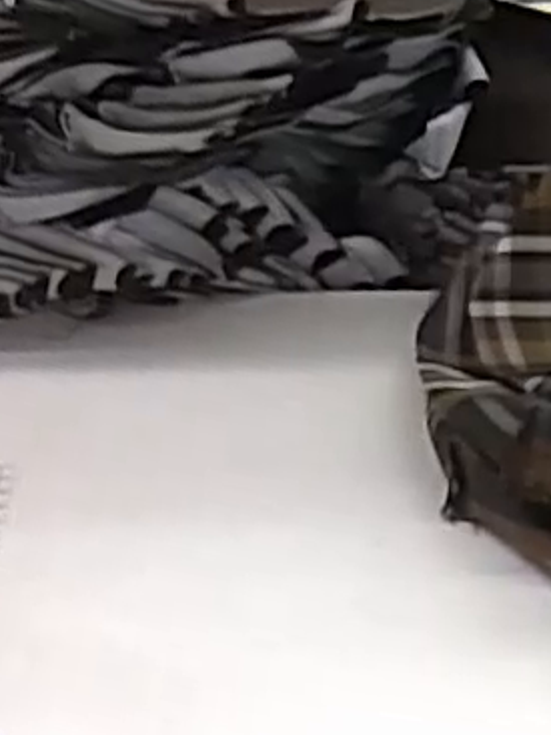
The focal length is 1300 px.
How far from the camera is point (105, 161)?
0.555 m

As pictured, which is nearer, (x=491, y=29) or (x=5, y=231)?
(x=5, y=231)

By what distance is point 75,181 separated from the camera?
55.9 cm

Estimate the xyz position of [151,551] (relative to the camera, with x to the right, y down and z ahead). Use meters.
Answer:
(-0.044, 0.065, 0.465)

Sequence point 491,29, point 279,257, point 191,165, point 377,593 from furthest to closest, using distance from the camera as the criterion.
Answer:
point 491,29
point 279,257
point 191,165
point 377,593

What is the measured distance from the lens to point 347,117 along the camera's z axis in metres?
0.633

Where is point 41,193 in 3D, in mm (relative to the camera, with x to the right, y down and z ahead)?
(-103, -76, 561)

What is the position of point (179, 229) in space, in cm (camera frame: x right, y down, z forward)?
(-4.5, -6.5, 60.6)

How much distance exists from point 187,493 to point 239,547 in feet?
0.141

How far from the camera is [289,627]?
43.5 centimetres

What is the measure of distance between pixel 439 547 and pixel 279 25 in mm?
224

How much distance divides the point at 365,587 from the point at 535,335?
15.3 centimetres

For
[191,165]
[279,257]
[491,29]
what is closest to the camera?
[191,165]

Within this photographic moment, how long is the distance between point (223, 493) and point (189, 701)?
3.91 inches

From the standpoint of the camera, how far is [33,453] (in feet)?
1.677

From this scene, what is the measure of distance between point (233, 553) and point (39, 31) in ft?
0.755

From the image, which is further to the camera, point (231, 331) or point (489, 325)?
point (231, 331)

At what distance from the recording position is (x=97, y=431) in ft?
1.748

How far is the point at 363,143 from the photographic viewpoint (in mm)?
677

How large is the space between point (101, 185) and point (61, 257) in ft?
0.146

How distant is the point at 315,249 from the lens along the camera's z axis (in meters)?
0.645

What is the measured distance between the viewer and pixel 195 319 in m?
0.625

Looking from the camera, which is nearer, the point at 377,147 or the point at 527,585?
the point at 527,585
